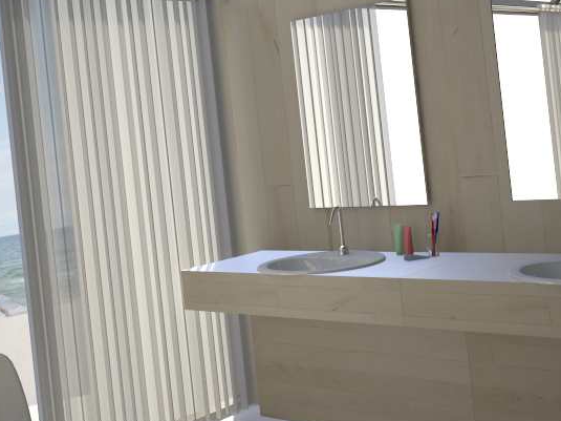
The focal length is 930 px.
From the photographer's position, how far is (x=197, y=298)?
4.17 meters

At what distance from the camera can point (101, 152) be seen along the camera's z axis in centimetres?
402

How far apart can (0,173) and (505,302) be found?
38.9 ft

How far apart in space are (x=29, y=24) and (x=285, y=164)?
1356mm

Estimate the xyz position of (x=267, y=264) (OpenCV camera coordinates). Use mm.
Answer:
(-53, 227, 4044)

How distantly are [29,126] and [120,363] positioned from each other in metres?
1.08

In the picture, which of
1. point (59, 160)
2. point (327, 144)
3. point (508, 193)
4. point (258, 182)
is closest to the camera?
point (508, 193)

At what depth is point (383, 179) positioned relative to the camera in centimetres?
402

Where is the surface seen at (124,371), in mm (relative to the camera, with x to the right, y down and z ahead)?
(-671, 685, 4105)

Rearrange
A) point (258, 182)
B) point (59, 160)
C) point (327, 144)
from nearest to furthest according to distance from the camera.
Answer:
point (59, 160)
point (327, 144)
point (258, 182)

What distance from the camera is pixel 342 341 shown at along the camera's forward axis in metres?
4.15

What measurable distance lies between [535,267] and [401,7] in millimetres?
1236

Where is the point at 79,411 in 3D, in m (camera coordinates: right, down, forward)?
(-0.82, 0.81, 3.92)

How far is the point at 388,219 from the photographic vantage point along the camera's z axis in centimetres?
405

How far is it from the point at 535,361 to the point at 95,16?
7.58 feet

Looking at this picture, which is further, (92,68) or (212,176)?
(212,176)

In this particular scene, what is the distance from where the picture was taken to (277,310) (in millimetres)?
3842

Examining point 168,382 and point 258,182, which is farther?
point 258,182

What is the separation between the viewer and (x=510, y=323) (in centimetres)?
311

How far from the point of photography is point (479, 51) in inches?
143

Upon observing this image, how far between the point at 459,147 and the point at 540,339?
2.68ft

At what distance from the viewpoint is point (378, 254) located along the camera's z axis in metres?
3.94
